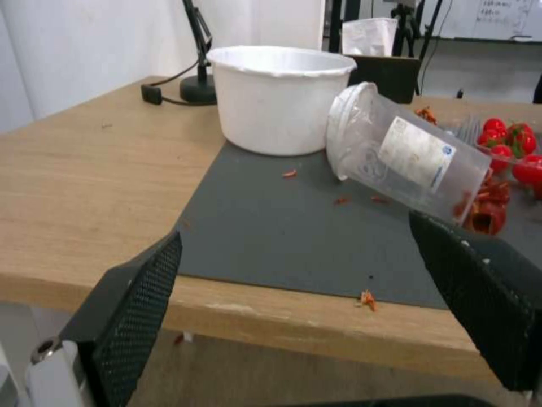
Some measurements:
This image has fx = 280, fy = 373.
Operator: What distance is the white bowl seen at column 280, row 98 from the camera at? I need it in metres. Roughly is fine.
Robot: 0.35 metres.
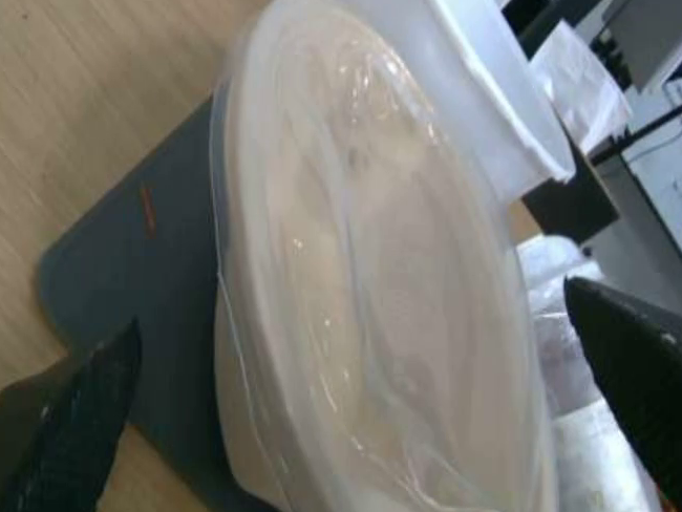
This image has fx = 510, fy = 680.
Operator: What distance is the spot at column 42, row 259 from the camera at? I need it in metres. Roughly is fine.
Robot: 0.15 metres.
